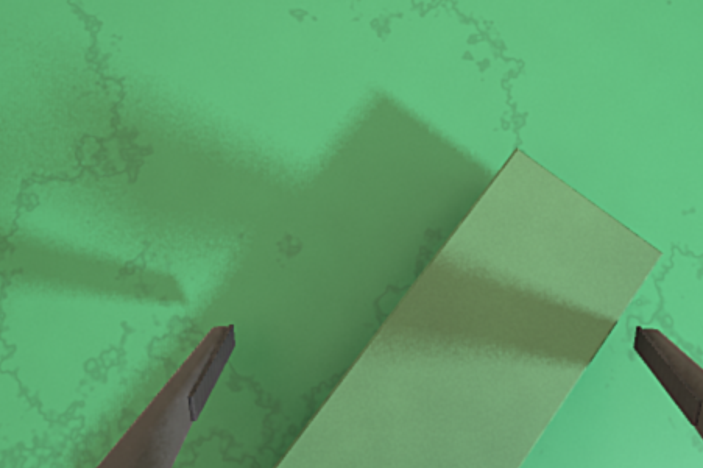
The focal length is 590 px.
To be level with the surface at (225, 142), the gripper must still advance 4 cm.
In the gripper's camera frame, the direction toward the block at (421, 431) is down.
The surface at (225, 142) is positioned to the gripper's left.
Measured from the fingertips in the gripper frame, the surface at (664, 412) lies 7 cm right, 3 cm down and 1 cm forward.
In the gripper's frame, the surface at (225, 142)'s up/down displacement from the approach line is 4 cm up.
